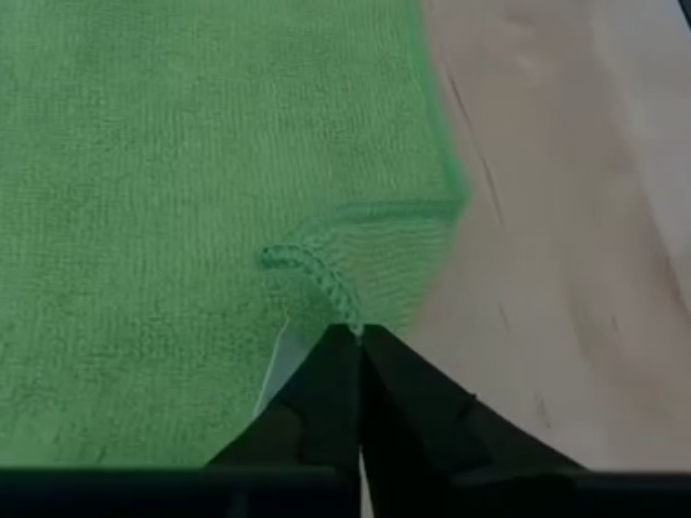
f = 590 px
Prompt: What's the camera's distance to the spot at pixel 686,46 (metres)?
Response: From where the picture was taken, the spot at pixel 686,46 is about 0.260 m away.

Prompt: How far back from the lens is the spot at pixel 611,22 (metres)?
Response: The camera sees the spot at pixel 611,22 at a depth of 0.252 m.

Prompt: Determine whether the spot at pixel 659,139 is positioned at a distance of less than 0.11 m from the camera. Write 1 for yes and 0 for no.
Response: 0

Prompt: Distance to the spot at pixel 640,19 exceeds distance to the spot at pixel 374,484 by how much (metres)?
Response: Taking the spot at pixel 374,484 as the reference, the spot at pixel 640,19 is farther away by 0.171 m.

